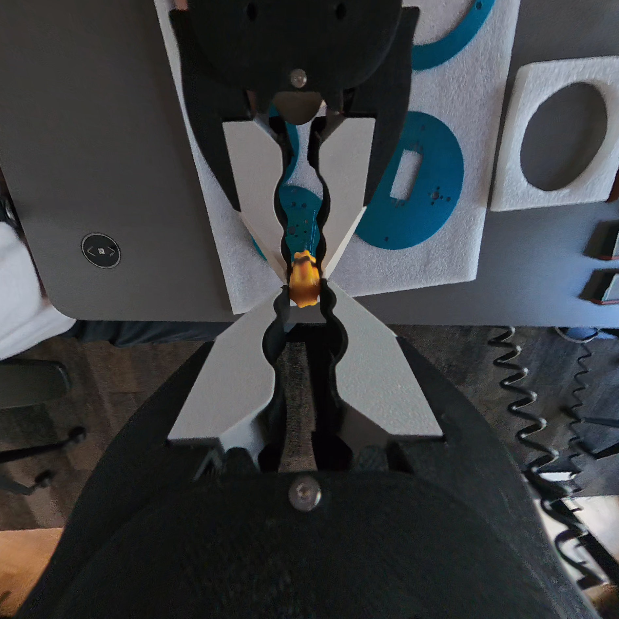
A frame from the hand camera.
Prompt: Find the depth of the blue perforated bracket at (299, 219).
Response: About 0.259 m

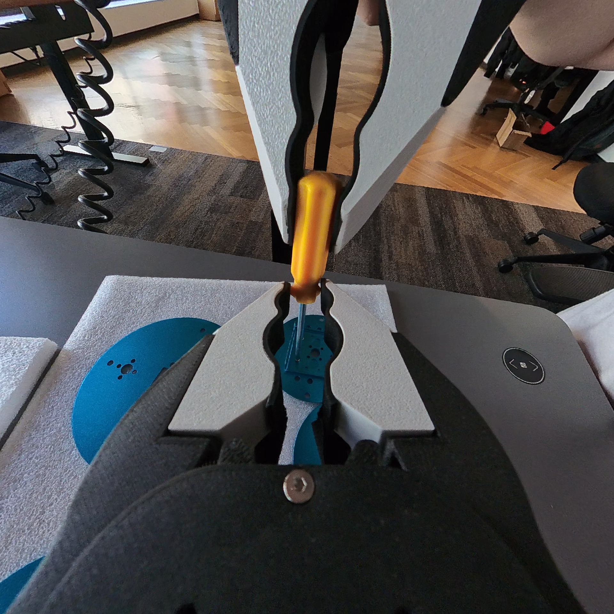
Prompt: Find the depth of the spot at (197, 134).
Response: About 2.063 m

